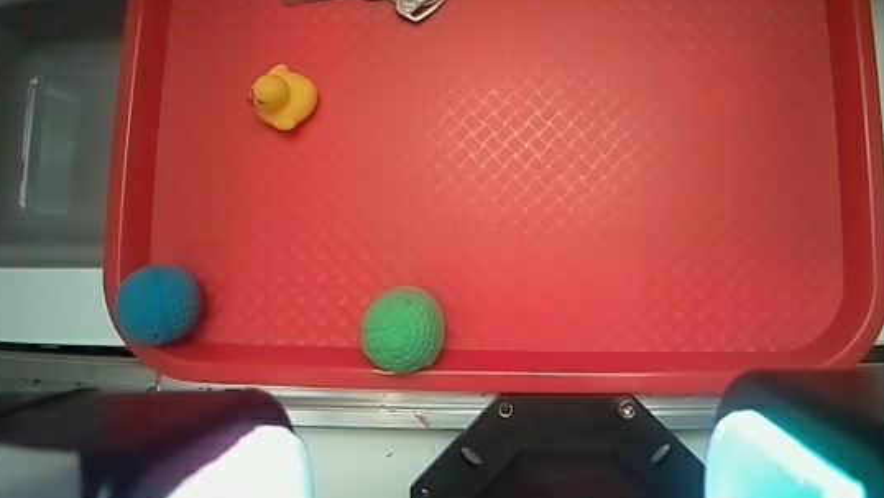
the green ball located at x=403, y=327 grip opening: 38 mm
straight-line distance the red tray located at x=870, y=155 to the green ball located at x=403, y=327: 255 mm
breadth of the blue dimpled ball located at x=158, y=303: 40 mm
